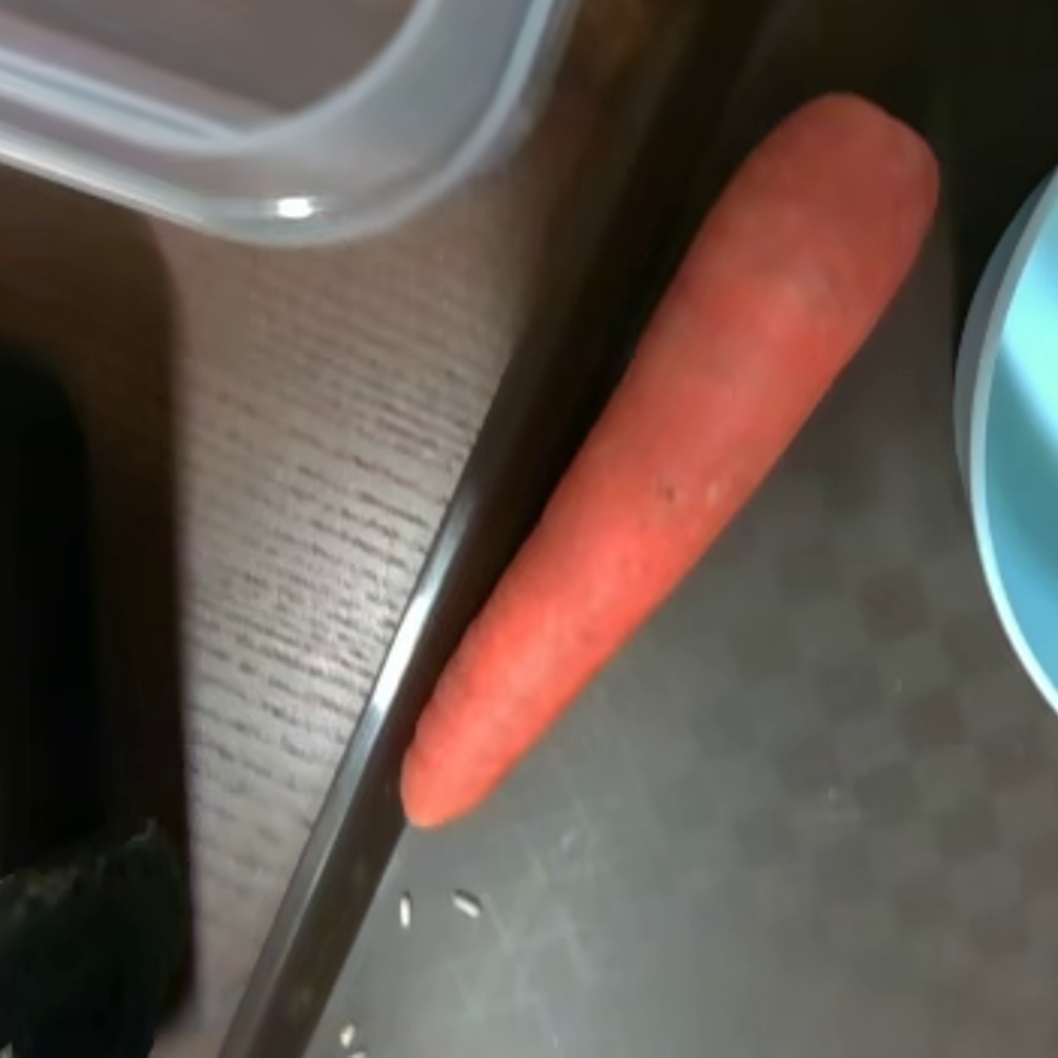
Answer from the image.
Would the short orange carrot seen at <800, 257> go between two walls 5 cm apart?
yes
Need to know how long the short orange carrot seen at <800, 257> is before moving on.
That's around 13.6 cm.
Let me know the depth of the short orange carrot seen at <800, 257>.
It's roughly 13.6 cm from the lens.
